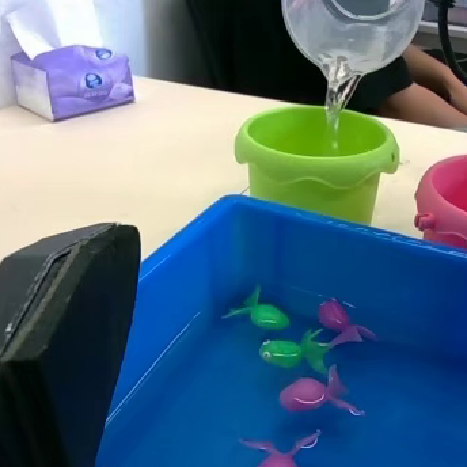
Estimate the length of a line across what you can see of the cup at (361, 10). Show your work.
True size ~ 10.0 cm
Edges: (283, 10), (422, 10)
Size in pixels = 422 - 283 = 139 px
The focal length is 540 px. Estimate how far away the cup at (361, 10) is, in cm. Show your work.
Distance = focal length * true size / size in pixels = 540 * 10.0 / 139 = 38.8 cm
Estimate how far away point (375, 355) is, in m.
0.305
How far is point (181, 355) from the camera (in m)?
0.286
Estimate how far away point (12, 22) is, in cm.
66.4
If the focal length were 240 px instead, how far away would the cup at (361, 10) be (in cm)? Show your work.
Distance = focal length * true size / size in pixels = 240 * 10.0 / 139 = 17.3 cm
